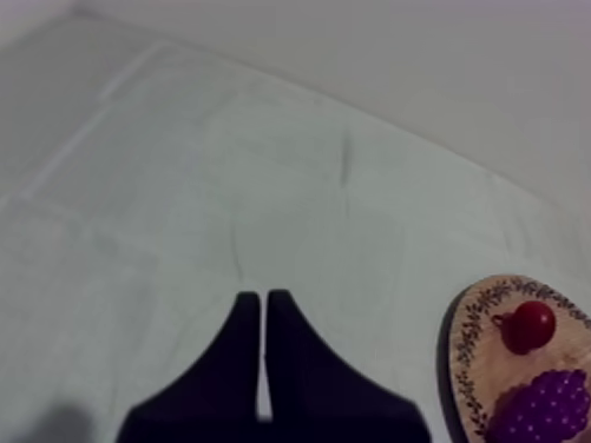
Please report the distance between the lens and the point at 58,159. Give it in centimeters. Roughly is fine.
Around 40 cm

Please report the distance between the lens and the point at 140,383. Give it in centimeters. Roughly is fine.
Around 28 cm

Please report the distance between the lens and the point at 304,190. Give it in centimeters. Roughly is fine.
Around 49 cm

Please report the distance between the lens and the point at 534,296. Give it in centimeters. Roughly is fine.
Around 48 cm

Please report the distance between the lens and the point at 566,43. Give it in centimeters. Roughly is fine.
Around 54 cm

Please report the distance between the lens and the point at 447,35. Give it in centimeters. Roughly is fine.
Around 58 cm

